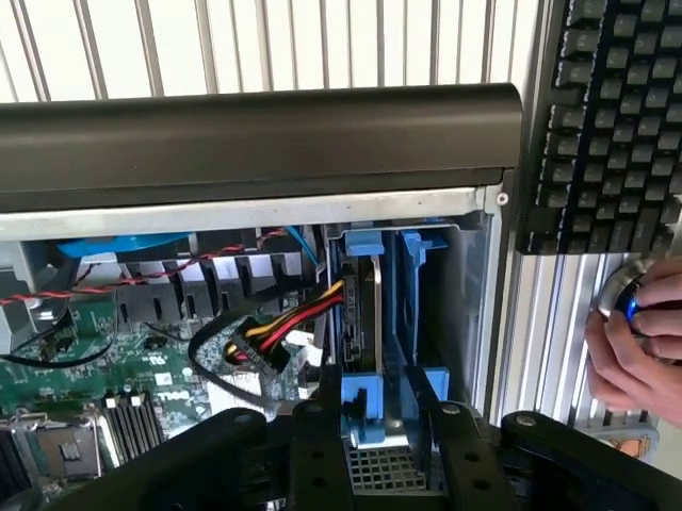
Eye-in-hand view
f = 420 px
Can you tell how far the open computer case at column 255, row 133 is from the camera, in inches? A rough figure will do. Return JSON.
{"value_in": 6}
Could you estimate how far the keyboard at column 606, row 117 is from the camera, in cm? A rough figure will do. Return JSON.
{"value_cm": 29}
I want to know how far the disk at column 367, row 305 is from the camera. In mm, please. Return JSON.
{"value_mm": 200}
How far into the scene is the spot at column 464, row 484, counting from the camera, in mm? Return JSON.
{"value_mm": 74}
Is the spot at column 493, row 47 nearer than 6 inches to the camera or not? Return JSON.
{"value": false}
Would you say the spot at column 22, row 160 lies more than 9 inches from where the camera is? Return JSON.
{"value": false}
